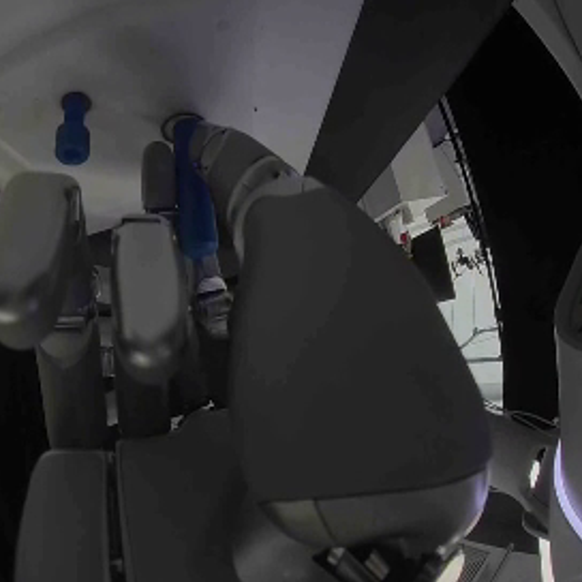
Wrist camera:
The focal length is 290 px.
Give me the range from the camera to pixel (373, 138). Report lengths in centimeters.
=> 21.4 cm
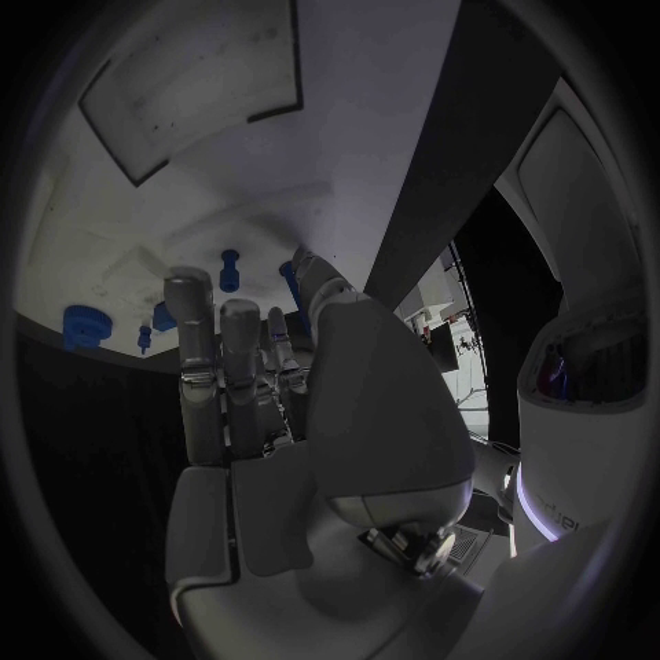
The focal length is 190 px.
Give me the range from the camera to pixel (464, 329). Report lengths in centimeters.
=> 287.7 cm
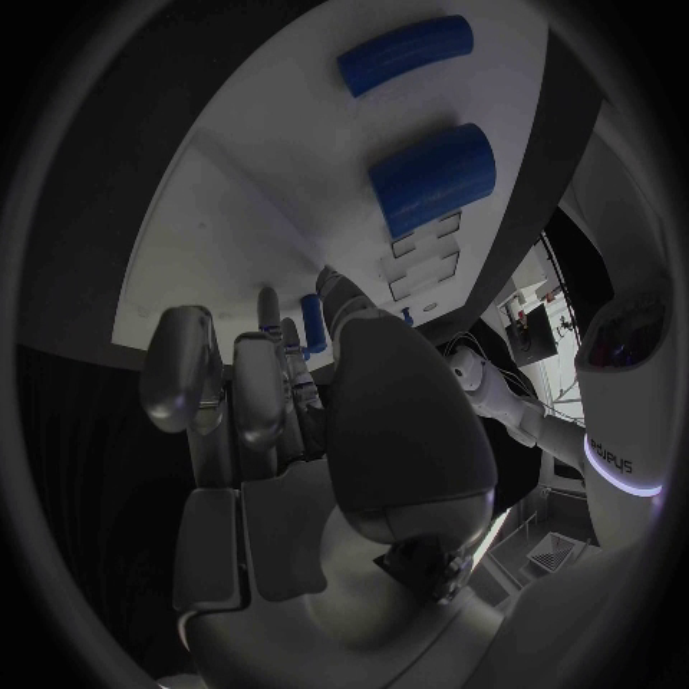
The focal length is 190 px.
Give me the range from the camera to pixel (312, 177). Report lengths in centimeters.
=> 8.5 cm
